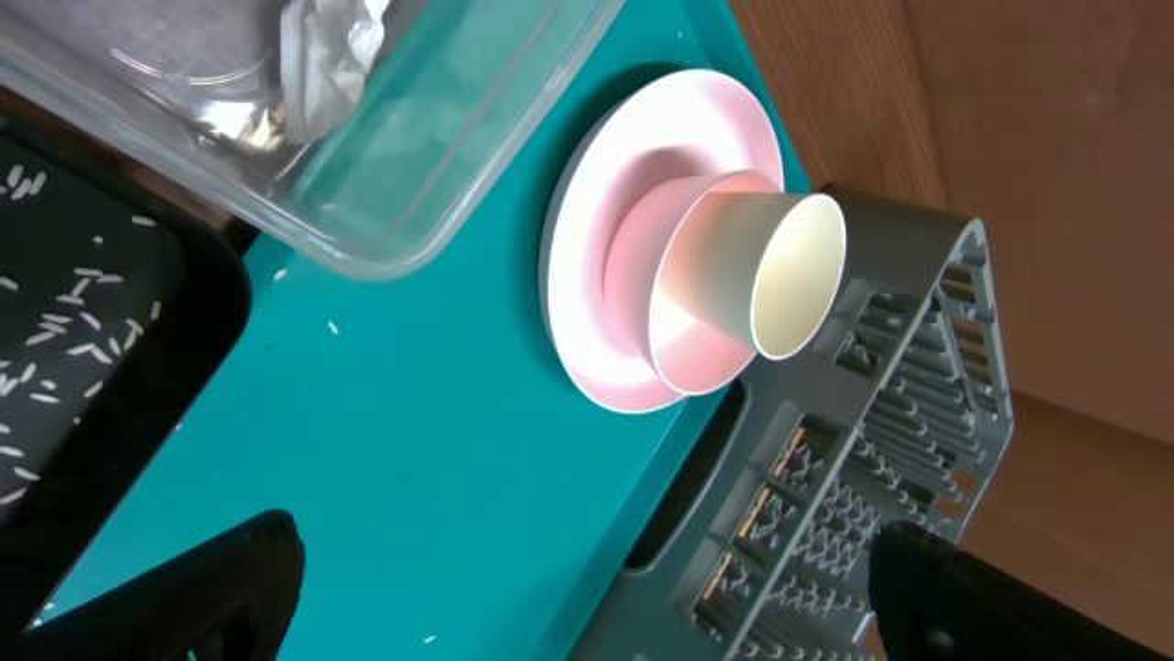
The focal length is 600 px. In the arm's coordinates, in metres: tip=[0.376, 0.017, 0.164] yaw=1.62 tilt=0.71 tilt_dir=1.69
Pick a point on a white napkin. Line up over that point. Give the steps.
White napkin: at (332, 28)
Where the gripper would land: (277, 278)
Error right in the image: about 0.019 m
Error up in the image: about 0.080 m
Image right, in the arm's axes = (cos(yaw), sin(yaw)) = (cos(1.62), sin(1.62)) = (-0.049, 0.999)
Image up, in the arm's axes = (-sin(yaw), cos(yaw)) = (-0.999, -0.049)
Move = error right * image right + error up * image up = 0.019 * (-0.049, 0.999) + 0.080 * (-0.999, -0.049) = (-0.081, 0.015) m
Goal = tip + move = (0.376, 0.017) + (-0.081, 0.015) = (0.295, 0.032) m
Length of the move = sqrt((-0.081)^2 + 0.015^2) = 0.082 m
Already lined up (within 0.02 m)? 0.082 >= 0.02, so no
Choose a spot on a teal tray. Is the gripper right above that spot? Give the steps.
Teal tray: at (470, 487)
Where the gripper would land: (277, 278)
Error right in the image: about 0.071 m
Error up in the image: about -0.129 m
Image right, in the arm's axes = (cos(yaw), sin(yaw)) = (cos(1.62), sin(1.62)) = (-0.049, 0.999)
Image up, in the arm's axes = (-sin(yaw), cos(yaw)) = (-0.999, -0.049)
Move = error right * image right + error up * image up = 0.071 * (-0.049, 0.999) + (-0.129) * (-0.999, -0.049) = (0.125, 0.077) m
Goal = tip + move = (0.376, 0.017) + (0.125, 0.077) = (0.501, 0.094) m
Length of the move = sqrt(0.125^2 + 0.077^2) = 0.147 m
Lined up (within 0.02 m)? 0.147 >= 0.02, so no
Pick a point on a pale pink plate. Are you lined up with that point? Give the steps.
Pale pink plate: at (686, 129)
Where the gripper would land: (277, 278)
Error right in the image: about 0.201 m
Error up in the image: about 0.042 m
Image right, in the arm's axes = (cos(yaw), sin(yaw)) = (cos(1.62), sin(1.62)) = (-0.049, 0.999)
Image up, in the arm's axes = (-sin(yaw), cos(yaw)) = (-0.999, -0.049)
Move = error right * image right + error up * image up = 0.201 * (-0.049, 0.999) + 0.042 * (-0.999, -0.049) = (-0.052, 0.199) m
Goal = tip + move = (0.376, 0.017) + (-0.052, 0.199) = (0.324, 0.216) m
Length of the move = sqrt((-0.052)^2 + 0.199^2) = 0.206 m
Lined up (within 0.02 m)? 0.206 >= 0.02, so no
